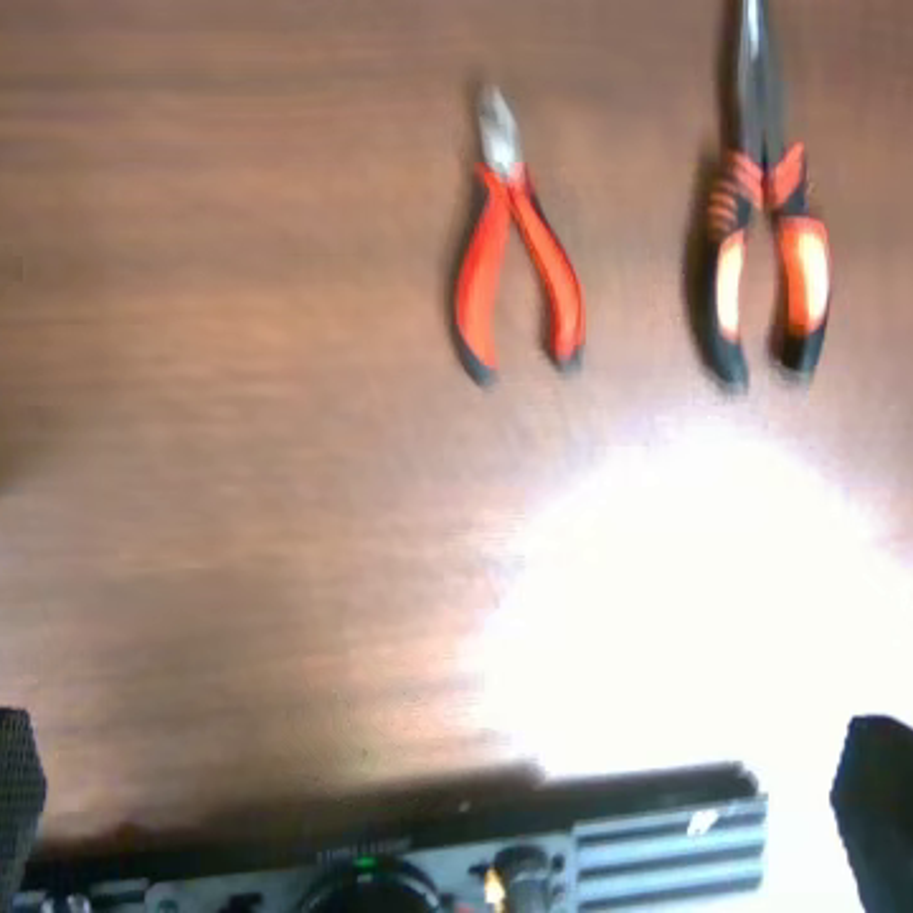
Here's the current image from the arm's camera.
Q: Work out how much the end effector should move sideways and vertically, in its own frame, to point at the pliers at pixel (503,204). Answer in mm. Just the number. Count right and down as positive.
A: [24, -27]
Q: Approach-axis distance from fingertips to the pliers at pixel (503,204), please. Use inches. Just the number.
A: 10.2
